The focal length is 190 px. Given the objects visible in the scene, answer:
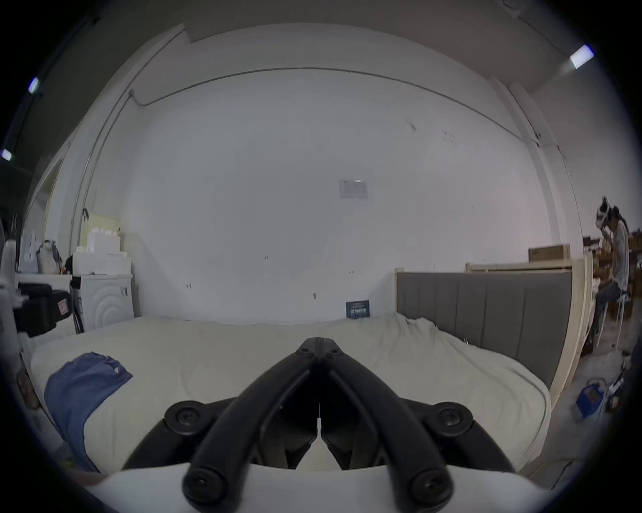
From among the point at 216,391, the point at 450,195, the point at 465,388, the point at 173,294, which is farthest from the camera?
the point at 450,195

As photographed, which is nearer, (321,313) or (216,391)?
(216,391)

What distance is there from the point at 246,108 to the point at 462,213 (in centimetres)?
237.0

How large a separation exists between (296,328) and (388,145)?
1.70 m

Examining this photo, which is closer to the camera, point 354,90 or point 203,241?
point 203,241

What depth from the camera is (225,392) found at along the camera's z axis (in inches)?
16.33

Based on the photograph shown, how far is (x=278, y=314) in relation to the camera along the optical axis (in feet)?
4.20

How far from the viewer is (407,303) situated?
42.69 inches

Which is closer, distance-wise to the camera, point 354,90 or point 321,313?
point 321,313

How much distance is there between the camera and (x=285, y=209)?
52.99 inches

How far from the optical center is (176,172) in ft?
4.19

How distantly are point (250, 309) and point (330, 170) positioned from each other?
1215mm

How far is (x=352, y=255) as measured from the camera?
1.37 meters

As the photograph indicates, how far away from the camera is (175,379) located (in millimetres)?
413

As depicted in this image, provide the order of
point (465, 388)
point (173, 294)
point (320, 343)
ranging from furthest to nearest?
point (173, 294)
point (465, 388)
point (320, 343)

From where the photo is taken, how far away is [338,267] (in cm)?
135.2

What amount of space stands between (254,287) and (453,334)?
1.22 metres

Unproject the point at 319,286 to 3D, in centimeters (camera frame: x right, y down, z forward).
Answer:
(-1.5, 20.9, 132.7)

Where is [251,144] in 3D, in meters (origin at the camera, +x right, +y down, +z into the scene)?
(-0.589, -0.955, 1.358)

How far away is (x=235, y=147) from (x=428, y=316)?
6.076 feet

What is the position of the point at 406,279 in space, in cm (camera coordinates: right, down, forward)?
(54.1, 14.3, 112.0)

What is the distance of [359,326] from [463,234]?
54.86 inches

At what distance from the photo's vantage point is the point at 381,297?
1.36 metres
